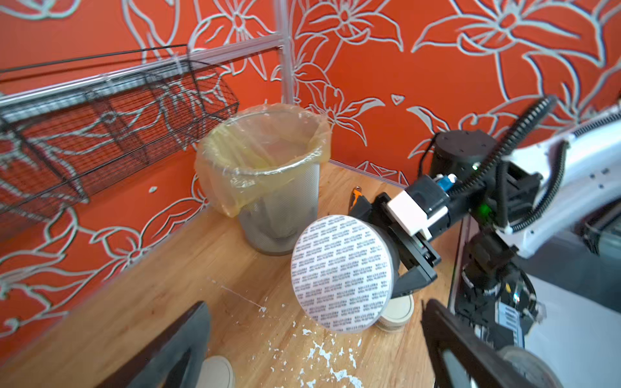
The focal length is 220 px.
In camera coordinates, point 375,371 has a depth of 15.9 in.
Of point 390,59 and the printed white seal at 343,272, the one sitting further away is point 390,59.
The distance from the camera to point 414,129 is 28.8 in.
Straight-line distance, point 390,59 to point 375,371: 29.0 in.
The distance of point 178,233 from the printed white seal at 343,272 is about 25.0 in.
The distance separating point 414,129 and point 137,191 is roughly 32.4 in.
Point 341,250 lies at roughly 7.1 in from the camera.
From point 341,154 to point 341,250 it is 31.7 in.
